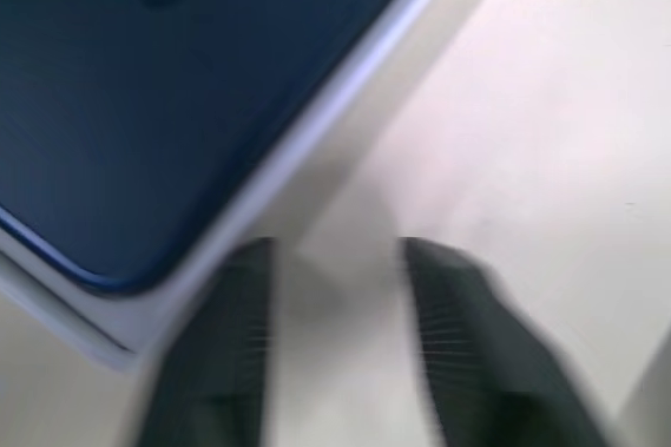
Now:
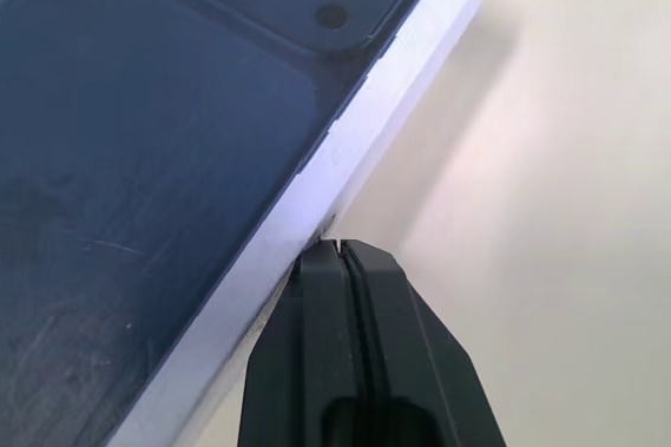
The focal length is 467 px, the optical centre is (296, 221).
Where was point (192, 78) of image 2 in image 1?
out of view
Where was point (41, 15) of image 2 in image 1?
out of view
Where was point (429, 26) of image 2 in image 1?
out of view
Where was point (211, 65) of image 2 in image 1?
out of view
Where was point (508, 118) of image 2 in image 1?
out of view
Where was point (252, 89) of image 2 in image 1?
out of view
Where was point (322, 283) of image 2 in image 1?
on the gripper
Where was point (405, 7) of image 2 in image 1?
out of view
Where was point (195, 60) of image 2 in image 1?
out of view
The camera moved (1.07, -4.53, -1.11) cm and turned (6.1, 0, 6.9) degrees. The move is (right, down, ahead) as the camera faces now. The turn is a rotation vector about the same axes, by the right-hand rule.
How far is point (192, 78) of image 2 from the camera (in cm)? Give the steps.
Match in image 1: out of view, so can't triangulate
Estimated depth ≈ 9.5 cm
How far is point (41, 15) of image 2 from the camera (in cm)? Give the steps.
Match in image 1: out of view, so can't triangulate
Estimated depth ≈ 9.9 cm
